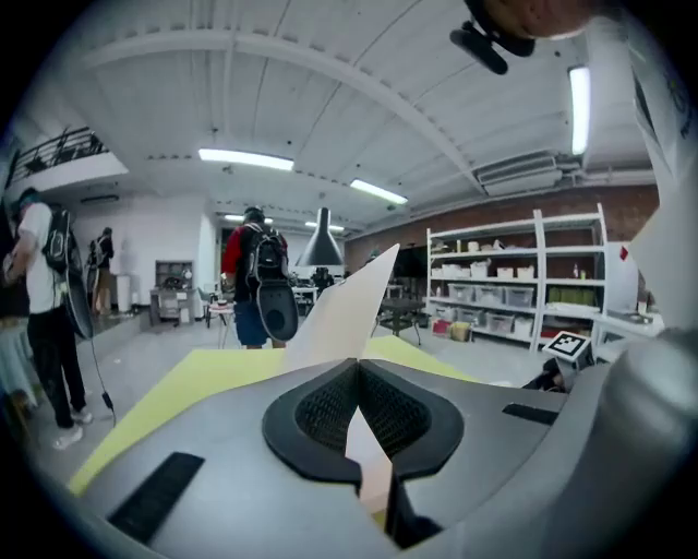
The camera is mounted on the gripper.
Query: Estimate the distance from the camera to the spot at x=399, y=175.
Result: 2.74 metres
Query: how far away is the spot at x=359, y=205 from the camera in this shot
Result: 4.25 metres
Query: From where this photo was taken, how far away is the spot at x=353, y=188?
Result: 3.31 metres
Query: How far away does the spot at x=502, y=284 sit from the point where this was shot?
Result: 2.22 metres
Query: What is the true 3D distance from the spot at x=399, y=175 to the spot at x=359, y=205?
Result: 1.67 metres
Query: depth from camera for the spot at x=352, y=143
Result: 1.97 metres
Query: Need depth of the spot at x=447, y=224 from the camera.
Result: 3.52 metres
